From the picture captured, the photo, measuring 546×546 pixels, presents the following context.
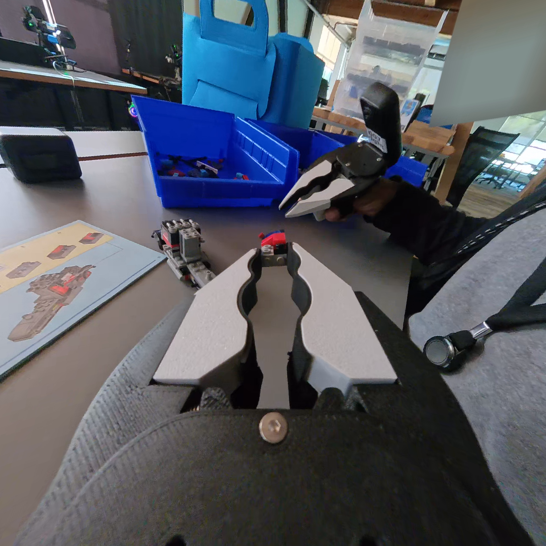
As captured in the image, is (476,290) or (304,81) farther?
(304,81)

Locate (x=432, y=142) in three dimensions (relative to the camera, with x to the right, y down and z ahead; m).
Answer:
(0.898, -0.734, 1.286)

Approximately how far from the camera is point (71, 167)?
344mm

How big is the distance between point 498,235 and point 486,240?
2.4 cm

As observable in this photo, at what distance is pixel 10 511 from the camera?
0.108 metres

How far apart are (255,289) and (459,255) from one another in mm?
289

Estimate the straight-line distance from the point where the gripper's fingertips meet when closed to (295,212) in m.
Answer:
0.193

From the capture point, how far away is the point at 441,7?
489.8 cm

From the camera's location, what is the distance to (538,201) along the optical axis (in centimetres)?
22.0

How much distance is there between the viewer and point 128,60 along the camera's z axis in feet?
9.711

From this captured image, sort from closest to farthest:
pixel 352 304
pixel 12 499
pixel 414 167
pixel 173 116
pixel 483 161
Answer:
pixel 352 304 < pixel 12 499 < pixel 173 116 < pixel 414 167 < pixel 483 161

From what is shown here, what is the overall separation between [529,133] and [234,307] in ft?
25.481

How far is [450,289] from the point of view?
0.229m

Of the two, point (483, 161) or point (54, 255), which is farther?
point (483, 161)

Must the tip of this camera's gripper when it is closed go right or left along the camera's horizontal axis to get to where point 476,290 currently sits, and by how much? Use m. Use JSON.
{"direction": "right", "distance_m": 0.180}

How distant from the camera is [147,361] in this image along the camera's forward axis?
0.069m

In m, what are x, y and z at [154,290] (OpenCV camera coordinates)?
(-0.117, 0.017, 0.226)

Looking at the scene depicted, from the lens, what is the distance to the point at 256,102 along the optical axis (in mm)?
575

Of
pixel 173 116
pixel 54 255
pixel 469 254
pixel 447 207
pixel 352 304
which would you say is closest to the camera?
pixel 352 304

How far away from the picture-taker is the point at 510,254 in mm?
197

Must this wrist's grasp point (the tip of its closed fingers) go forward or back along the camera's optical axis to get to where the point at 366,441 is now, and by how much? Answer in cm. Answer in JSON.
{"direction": "back", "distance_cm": 10.4}

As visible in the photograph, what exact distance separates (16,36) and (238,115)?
3.619 metres

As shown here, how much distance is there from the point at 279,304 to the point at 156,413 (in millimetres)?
195

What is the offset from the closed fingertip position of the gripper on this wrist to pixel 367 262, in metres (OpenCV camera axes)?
(0.148, 0.000, 0.206)

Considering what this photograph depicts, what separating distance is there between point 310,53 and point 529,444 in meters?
0.798

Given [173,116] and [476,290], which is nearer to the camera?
[476,290]

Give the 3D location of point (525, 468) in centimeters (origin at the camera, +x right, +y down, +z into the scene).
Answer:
(12.2, 9.4, 11.1)
